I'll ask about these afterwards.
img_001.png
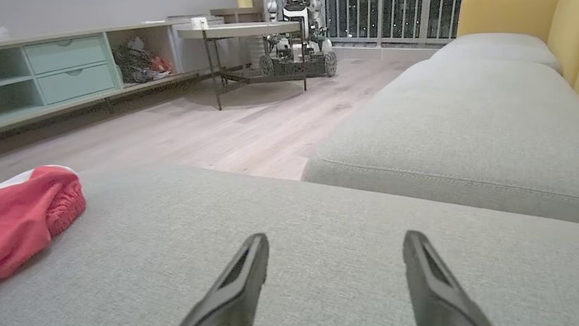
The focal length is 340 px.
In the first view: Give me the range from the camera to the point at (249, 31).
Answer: 87 in
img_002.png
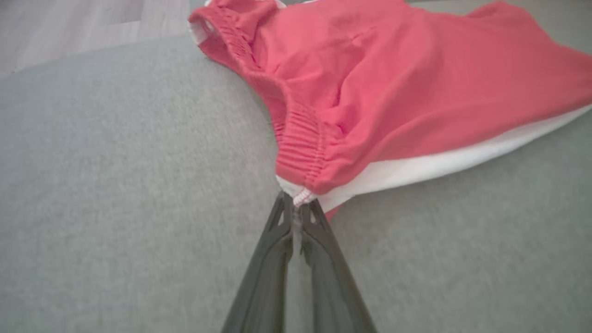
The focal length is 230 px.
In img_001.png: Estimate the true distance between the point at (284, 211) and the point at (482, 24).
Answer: 106 in
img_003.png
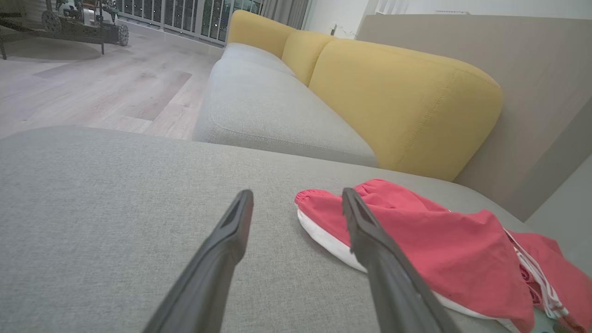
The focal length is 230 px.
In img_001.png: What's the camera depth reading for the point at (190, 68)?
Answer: 108 in
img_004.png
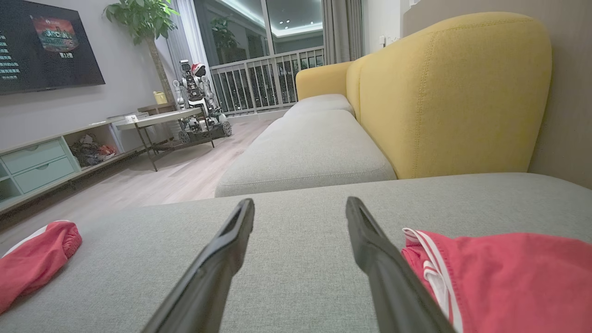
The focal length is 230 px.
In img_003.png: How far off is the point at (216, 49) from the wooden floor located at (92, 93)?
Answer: 99 in
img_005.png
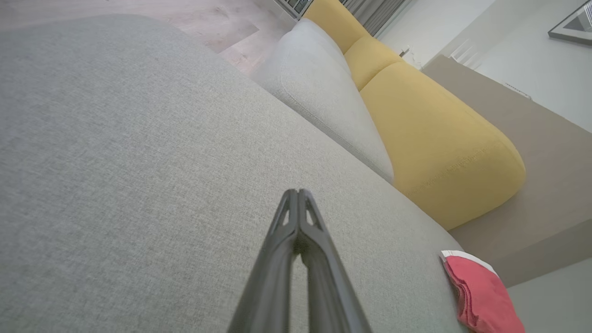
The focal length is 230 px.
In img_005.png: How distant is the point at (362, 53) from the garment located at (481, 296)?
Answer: 86 in
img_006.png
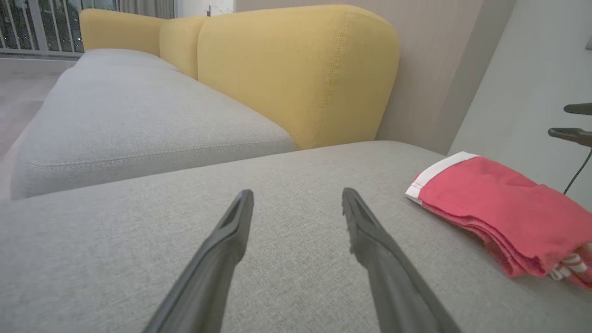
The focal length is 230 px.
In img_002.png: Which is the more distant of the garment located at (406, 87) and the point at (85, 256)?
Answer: The garment located at (406, 87)
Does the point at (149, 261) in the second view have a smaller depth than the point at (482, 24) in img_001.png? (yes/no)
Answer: Yes
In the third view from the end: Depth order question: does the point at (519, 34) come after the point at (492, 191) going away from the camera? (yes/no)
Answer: Yes
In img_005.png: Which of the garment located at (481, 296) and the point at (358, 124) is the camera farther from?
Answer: The point at (358, 124)
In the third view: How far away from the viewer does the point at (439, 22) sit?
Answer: 40 in
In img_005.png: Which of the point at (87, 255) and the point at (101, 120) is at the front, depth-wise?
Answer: The point at (87, 255)
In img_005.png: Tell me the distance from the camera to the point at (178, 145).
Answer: 8 in
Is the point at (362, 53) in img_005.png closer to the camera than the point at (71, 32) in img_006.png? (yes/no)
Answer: Yes
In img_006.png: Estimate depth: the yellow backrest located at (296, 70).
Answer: 25 in
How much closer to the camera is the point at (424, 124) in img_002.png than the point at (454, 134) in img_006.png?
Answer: 27 in
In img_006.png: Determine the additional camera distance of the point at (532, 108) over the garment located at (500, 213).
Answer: 18 in
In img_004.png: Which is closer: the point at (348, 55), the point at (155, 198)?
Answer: The point at (155, 198)
